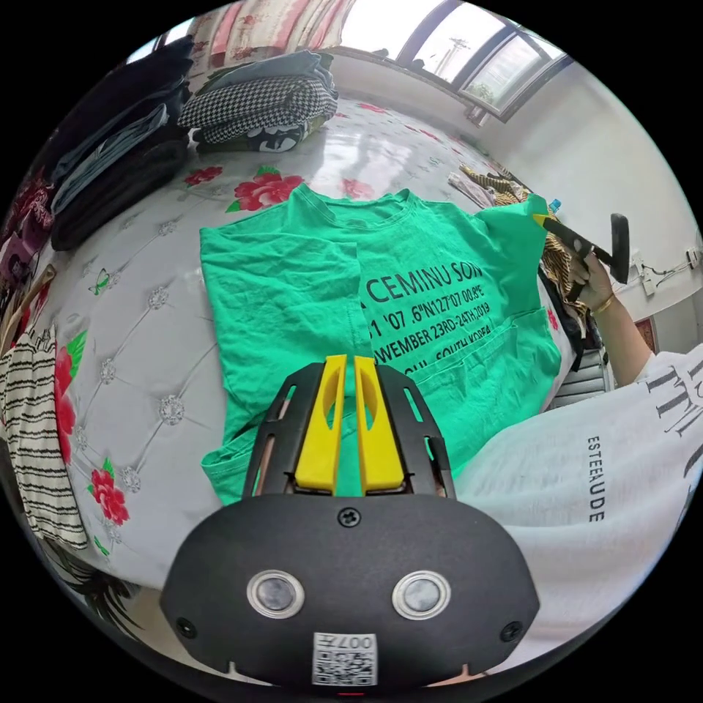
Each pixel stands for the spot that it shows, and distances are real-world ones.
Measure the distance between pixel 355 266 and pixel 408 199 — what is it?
0.264m

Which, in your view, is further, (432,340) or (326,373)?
(432,340)

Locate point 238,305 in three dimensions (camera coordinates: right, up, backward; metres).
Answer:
(-0.125, 0.056, -0.200)

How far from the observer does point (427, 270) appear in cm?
31.2

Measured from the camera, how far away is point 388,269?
0.944 feet

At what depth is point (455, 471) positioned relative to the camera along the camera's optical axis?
0.750 ft

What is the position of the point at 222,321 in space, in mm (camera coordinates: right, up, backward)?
(-137, 37, -188)

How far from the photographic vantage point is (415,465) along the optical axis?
65mm

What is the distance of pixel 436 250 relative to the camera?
33.4 centimetres

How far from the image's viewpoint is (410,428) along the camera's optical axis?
78 millimetres

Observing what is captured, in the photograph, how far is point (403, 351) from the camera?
10.23 inches

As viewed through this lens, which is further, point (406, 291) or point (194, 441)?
point (406, 291)

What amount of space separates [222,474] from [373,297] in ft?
0.873

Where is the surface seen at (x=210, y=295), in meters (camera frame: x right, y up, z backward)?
(-0.157, 0.068, -0.189)

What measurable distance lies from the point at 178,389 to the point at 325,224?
0.300 metres

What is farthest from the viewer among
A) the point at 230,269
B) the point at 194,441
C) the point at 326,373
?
the point at 230,269

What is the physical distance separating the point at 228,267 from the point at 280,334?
0.106 meters

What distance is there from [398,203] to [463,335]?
0.942 ft

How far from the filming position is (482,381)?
0.283 metres

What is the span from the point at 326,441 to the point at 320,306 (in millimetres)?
189

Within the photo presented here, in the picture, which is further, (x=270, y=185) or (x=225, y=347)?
(x=270, y=185)

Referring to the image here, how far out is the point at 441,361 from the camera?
274 mm

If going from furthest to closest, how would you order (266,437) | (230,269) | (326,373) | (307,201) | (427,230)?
(427,230)
(307,201)
(230,269)
(326,373)
(266,437)
